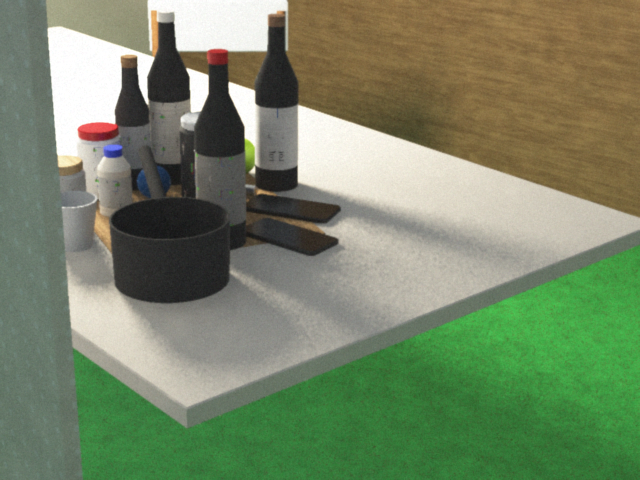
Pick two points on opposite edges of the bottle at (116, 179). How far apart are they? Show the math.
Real span ≈ 5.1 cm
Edges: (98, 181), (130, 179)
Apparent span = √((130 - 98)² + (181 - 179)²) = 32 px
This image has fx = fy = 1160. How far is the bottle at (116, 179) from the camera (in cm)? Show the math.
Distance from the camera = focal length × real span / apparent span = 1160 × 5.1 / 32 = 184.9 cm
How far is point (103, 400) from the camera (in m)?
2.956
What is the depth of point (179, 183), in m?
2.046
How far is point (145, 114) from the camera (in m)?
1.980
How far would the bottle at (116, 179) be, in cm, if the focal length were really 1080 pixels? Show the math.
Distance from the camera = focal length × real span / apparent span = 1080 × 5.1 / 32 = 172.1 cm
